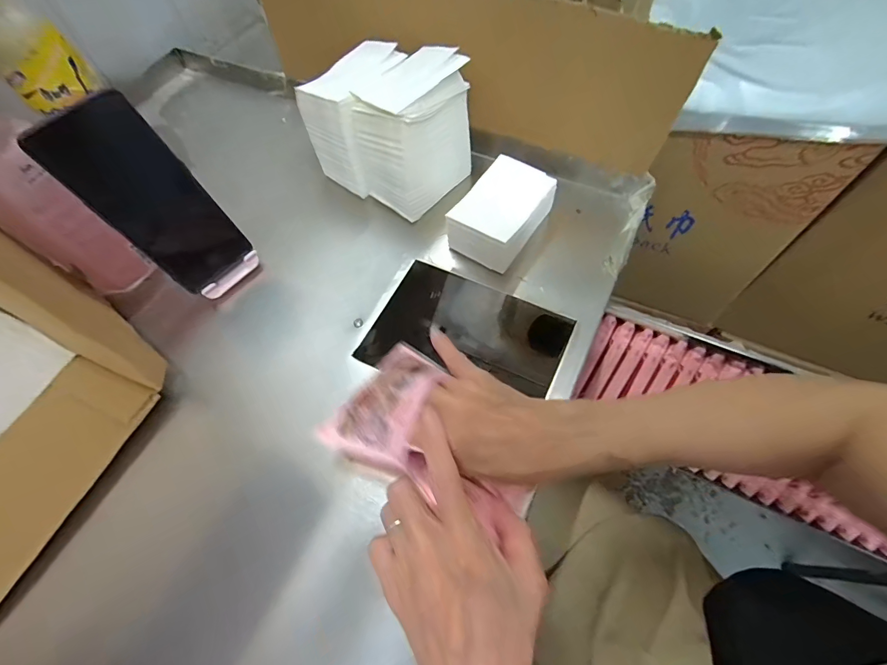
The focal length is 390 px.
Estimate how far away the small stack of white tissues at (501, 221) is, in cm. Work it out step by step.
Edge pixels: (532, 166), (465, 256)
Physical span ≈ 11.6 cm
Span in pixels = √((532 - 465)² + (256 - 166)²) = 112 px
Distance = focal length × physical span / span in pixels = 390 × 11.6 / 112 = 40.4 cm
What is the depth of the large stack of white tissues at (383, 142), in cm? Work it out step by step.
Edge pixels: (393, 42), (393, 210)
Physical span ≈ 18.0 cm
Span in pixels = 210 - 42 = 168 px
Distance = focal length × physical span / span in pixels = 390 × 18.0 / 168 = 41.8 cm
